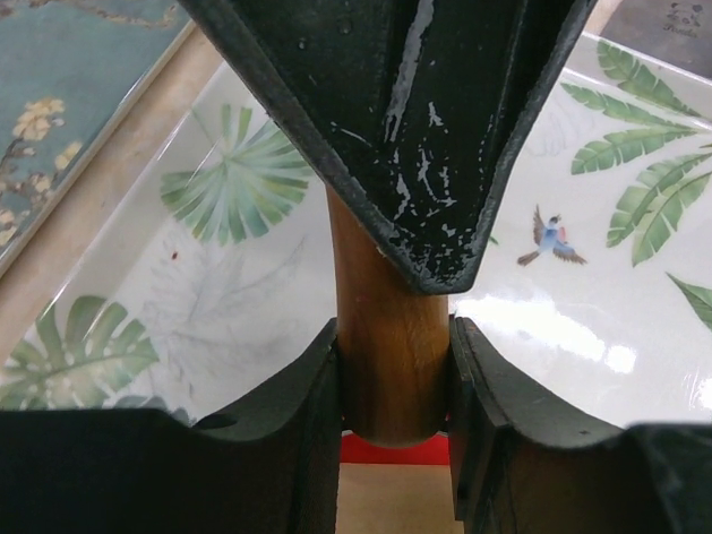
Question: Depth of pixel (411, 160) from the viewer? Tell me briefly.
Answer: Roughly 7.8 cm from the viewpoint.

Question: is pixel (185, 317) closer than 9 cm to the camera
Answer: no

Question: For the log: distance between pixel (185, 317) and pixel (530, 105)? Tell me briefly.
Answer: Roughly 17.8 cm.

Question: Please report the distance between the lens and pixel (530, 105). Tell me briefly.
Answer: 7.4 cm or so.

Question: Depth to pixel (311, 75), please. Tell me briefly.
Answer: Maybe 6.8 cm.

Question: Is pixel (682, 43) nearer than 10 cm to the camera or not?
Answer: no

